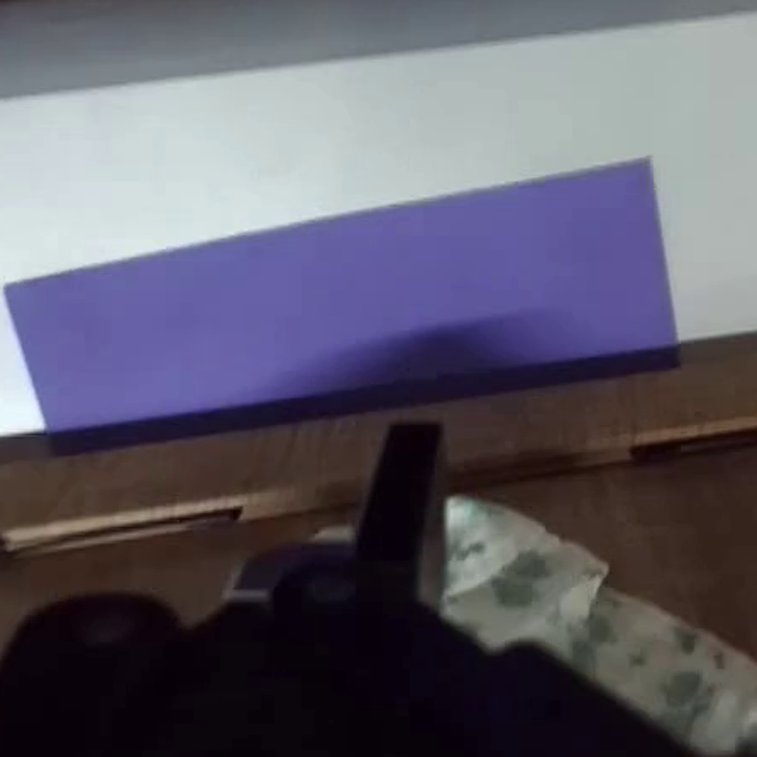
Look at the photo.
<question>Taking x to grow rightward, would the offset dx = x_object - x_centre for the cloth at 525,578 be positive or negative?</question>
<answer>positive</answer>
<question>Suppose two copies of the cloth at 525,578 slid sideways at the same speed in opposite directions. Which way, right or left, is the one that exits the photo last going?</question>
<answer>left</answer>
